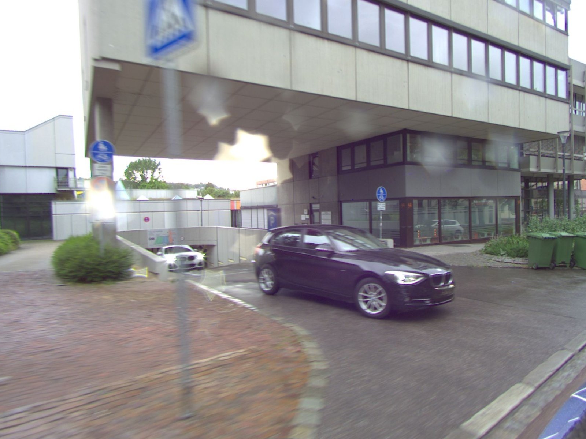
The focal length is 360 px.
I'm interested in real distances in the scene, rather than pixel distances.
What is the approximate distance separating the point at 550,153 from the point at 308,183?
19.6 metres

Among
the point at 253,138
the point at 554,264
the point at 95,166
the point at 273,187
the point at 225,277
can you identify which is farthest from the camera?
the point at 273,187

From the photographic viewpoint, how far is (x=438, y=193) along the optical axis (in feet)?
58.5

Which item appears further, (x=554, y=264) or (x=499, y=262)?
(x=499, y=262)

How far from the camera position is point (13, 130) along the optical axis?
3531 cm

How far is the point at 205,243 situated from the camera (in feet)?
107

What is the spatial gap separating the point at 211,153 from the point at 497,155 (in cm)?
1664

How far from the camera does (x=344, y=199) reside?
20.8 m

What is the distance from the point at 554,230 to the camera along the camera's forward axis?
11.7m

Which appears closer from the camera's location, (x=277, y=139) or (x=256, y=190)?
(x=277, y=139)

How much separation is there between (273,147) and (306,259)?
1519 cm

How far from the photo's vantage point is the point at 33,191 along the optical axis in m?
36.4

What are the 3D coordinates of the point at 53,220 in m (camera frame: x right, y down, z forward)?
(-22.89, 0.12, 34.71)

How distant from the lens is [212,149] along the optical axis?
68.9 feet

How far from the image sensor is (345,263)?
20.0 ft

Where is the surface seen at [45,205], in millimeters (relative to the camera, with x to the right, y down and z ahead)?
(-25303, -1350, 37155)

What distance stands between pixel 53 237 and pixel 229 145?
2505 centimetres

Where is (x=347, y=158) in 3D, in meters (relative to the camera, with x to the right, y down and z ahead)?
(3.04, -3.28, 20.35)

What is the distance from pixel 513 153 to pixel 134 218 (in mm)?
34420

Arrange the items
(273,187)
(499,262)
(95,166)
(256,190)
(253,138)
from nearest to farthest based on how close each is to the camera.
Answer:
(95,166)
(499,262)
(253,138)
(273,187)
(256,190)

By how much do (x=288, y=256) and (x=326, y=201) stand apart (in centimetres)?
1519

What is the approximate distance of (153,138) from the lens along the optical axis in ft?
57.1

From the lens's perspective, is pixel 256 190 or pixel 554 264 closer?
pixel 554 264
